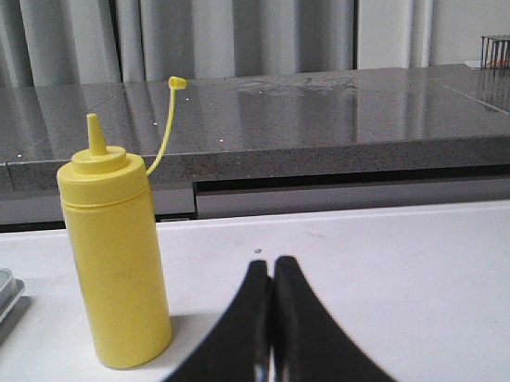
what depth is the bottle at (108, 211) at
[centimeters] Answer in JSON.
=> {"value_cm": 32.0}
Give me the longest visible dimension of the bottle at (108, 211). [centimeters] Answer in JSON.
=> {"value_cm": 20.1}
